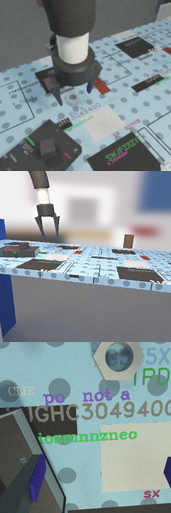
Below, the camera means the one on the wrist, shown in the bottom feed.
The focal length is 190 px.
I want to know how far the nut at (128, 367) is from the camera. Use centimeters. About 16.4 cm.
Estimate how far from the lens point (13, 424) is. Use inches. Point (13, 424) sits about 6.6 in away.
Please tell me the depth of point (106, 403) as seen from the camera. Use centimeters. It's 19.5 cm away.
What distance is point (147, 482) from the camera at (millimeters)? Depth: 227 mm.
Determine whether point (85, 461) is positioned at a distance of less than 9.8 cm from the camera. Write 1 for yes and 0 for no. 0
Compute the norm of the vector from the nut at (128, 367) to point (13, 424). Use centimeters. About 11.1 cm apart.
